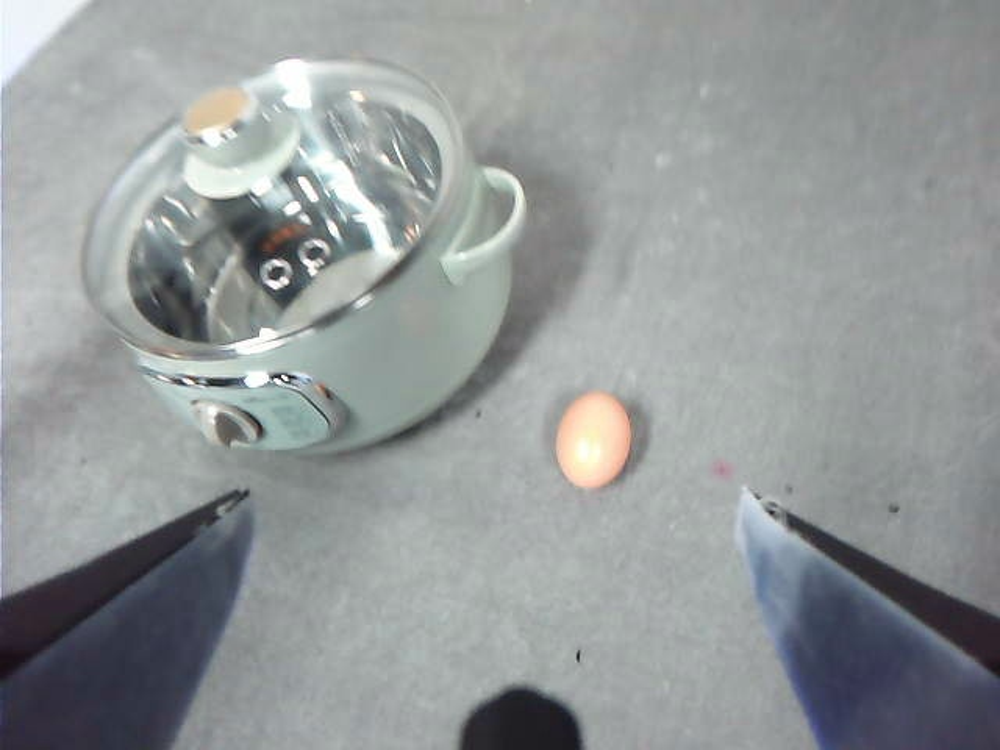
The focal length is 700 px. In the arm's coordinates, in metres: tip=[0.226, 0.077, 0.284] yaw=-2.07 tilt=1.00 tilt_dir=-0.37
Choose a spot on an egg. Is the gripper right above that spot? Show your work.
Egg: pixel (596, 428)
Going straight down, the gripper lands at: (617, 737)
Error right in the picture ≈ 0.004 m
Error up in the picture ≈ 0.150 m
Picture right, in the arm's axes = (cos(yaw), sin(yaw)) = (cos(-2.07), sin(-2.07)) = (-0.479, -0.878)
Picture up, in the arm's axes = (-sin(yaw), cos(yaw)) = (0.878, -0.479)
Move = error right · picture right + error up · picture up = 0.004 · (-0.479, -0.878) + 0.150 · (0.878, -0.479) = (0.130, -0.075) m
Goal = tip + move = (0.226, 0.077) + (0.130, -0.075) = (0.356, 0.002) m
Distance to move = √(0.130² + (-0.075)²) = 0.150 m
Lined up (within 0.02 m)? 0.150 ≥ 0.02, so no
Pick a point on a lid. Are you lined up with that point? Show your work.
Lid: pixel (261, 214)
Going straight down, the gripper lands at: (617, 737)
Error right in the picture ≈ -0.212 m
Error up in the picture ≈ 0.316 m
Picture right, in the arm's axes = (cos(yaw), sin(yaw)) = (cos(-2.07), sin(-2.07)) = (-0.479, -0.878)
Picture up, in the arm's axes = (-sin(yaw), cos(yaw)) = (0.878, -0.479)
Move = error right · picture right + error up · picture up = -0.212 · (-0.479, -0.878) + 0.316 · (0.878, -0.479) = (0.379, 0.035) m
Goal = tip + move = (0.226, 0.077) + (0.379, 0.035) = (0.605, 0.112) m
Distance to move = √(0.379² + 0.035²) = 0.381 m
Lined up (within 0.02 m)? 0.381 ≥ 0.02, so no
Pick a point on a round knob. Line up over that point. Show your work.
Round knob: pixel (227, 425)
Going straight down, the gripper lands at: (617, 737)
Error right in the picture ≈ -0.199 m
Error up in the picture ≈ 0.148 m
Picture right, in the arm's axes = (cos(yaw), sin(yaw)) = (cos(-2.07), sin(-2.07)) = (-0.479, -0.878)
Picture up, in the arm's axes = (-sin(yaw), cos(yaw)) = (0.878, -0.479)
Move = error right · picture right + error up · picture up = -0.199 · (-0.479, -0.878) + 0.148 · (0.878, -0.479) = (0.225, 0.104) m
Goal = tip + move = (0.226, 0.077) + (0.225, 0.104) = (0.451, 0.181) m
Distance to move = √(0.225² + 0.104²) = 0.248 m
Lined up before the move (within 0.02 m)? 0.248 ≥ 0.02, so no
